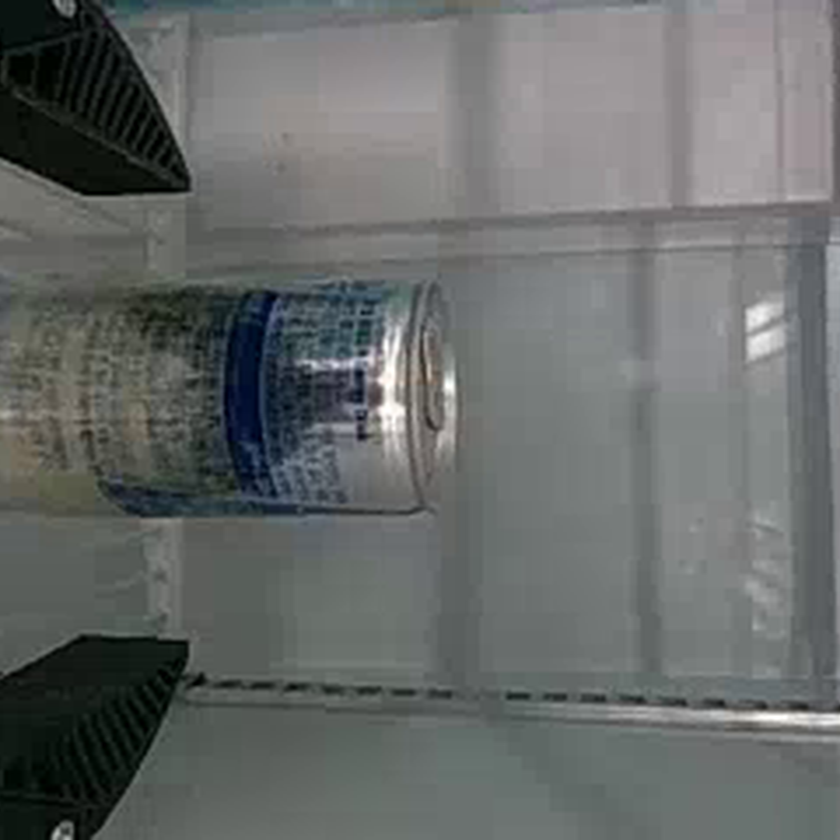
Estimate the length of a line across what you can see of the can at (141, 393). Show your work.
Real size ≈ 4.9 cm
Edges: (140, 288), (144, 516)
Apparent size = sqrt((144 - 140)^2 + (516 - 288)^2) = 228 px
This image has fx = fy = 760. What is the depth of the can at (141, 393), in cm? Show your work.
Distance from the camera = focal length * real size / apparent size = 760 * 4.9 / 228 = 16.3 cm
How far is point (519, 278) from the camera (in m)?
0.31
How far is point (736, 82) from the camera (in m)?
0.29
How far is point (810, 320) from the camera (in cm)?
30.4
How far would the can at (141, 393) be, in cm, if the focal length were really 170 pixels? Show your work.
Distance from the camera = focal length * real size / apparent size = 170 * 4.9 / 228 = 3.7 cm
